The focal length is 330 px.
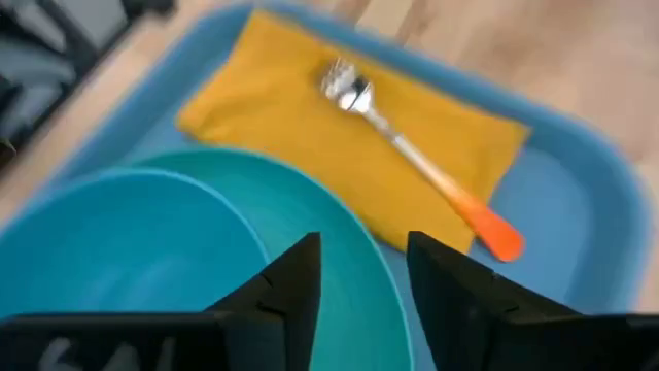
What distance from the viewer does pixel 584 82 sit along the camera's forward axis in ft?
0.85

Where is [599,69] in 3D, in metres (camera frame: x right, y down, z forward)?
(0.215, -0.094, 0.262)

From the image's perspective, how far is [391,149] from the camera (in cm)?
23.9

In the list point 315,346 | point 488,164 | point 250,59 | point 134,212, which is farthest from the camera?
point 250,59

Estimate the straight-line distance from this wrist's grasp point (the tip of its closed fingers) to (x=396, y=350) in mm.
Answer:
96

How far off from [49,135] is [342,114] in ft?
0.79

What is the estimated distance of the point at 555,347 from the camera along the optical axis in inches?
1.78

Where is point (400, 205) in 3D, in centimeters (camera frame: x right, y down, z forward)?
(4.6, 1.2, 22.2)

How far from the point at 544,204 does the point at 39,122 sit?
395 millimetres

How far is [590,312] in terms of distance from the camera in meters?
0.19

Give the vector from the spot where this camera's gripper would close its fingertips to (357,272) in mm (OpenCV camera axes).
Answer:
(6, 32, 90)

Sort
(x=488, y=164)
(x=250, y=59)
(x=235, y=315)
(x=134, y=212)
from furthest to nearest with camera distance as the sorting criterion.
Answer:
(x=250, y=59)
(x=488, y=164)
(x=134, y=212)
(x=235, y=315)

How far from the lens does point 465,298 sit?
0.225ft

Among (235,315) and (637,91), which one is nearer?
(235,315)

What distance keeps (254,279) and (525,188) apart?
217mm

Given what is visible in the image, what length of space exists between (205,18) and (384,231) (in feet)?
0.74

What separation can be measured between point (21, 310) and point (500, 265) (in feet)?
0.88

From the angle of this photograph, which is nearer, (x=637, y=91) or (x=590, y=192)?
(x=590, y=192)

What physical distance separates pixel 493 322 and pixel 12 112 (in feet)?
1.13

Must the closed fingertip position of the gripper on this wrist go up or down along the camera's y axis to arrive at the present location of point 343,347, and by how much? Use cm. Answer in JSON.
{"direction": "down", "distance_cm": 7.6}

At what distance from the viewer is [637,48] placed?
267 mm

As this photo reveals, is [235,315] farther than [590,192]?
No

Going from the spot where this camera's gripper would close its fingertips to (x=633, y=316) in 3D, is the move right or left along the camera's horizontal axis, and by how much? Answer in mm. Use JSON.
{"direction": "right", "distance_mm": 22}

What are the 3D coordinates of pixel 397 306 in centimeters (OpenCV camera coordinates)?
(3.6, 6.3, 17.5)

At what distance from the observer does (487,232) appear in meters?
0.21

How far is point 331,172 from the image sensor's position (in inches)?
9.27

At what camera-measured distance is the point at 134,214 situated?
176 mm
